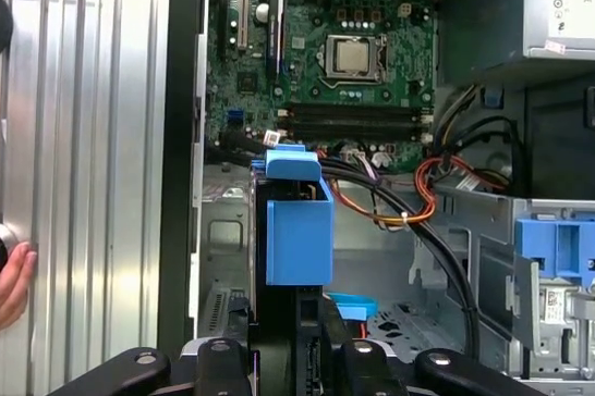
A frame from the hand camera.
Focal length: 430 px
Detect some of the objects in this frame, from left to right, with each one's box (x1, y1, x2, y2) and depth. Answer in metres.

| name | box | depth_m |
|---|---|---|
| blue drive bay latch | [265, 145, 335, 286] | 0.126 |
| computer processor | [323, 35, 387, 83] | 0.447 |

